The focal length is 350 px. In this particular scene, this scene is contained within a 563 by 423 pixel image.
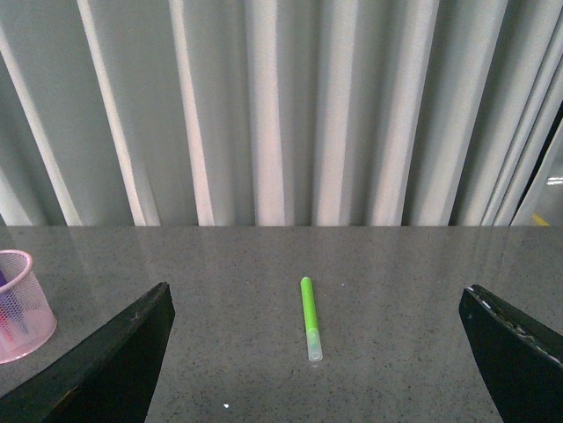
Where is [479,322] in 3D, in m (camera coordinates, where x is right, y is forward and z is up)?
(0.051, 0.090, -0.028)

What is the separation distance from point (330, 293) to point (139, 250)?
33.4 centimetres

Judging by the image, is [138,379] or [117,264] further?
[117,264]

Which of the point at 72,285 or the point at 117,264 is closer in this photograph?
the point at 72,285

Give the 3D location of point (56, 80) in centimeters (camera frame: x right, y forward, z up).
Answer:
(-35.4, 54.5, 21.2)

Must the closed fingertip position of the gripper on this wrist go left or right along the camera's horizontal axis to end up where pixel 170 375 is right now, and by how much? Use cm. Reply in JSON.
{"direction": "left", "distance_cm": 13.1}

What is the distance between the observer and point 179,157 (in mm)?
643

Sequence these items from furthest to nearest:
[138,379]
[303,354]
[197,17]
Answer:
[197,17]
[303,354]
[138,379]

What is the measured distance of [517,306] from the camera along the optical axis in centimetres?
47.7

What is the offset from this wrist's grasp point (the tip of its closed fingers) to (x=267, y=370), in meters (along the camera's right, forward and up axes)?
(-0.024, 0.290, -0.150)

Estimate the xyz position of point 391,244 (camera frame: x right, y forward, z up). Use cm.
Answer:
(19.1, 61.4, -5.0)

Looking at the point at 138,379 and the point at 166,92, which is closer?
the point at 138,379

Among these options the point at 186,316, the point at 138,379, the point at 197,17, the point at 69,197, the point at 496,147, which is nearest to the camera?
the point at 138,379

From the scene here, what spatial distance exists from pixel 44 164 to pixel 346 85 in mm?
569

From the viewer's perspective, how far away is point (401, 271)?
1.783 feet

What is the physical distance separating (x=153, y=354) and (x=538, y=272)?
24.70 inches

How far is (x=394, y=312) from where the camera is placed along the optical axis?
1.528ft

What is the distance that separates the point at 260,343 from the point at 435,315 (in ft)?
0.762

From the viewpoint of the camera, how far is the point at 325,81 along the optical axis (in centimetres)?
55.0

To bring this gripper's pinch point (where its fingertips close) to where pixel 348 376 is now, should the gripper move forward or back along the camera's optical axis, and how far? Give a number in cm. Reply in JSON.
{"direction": "forward", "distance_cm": 28.2}

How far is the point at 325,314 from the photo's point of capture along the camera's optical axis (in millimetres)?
464

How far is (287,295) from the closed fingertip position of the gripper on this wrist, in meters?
0.407

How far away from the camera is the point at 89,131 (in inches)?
23.87

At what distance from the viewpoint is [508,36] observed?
514mm

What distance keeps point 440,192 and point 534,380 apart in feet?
1.985

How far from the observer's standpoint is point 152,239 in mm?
633

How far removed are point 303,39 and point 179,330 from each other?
460mm
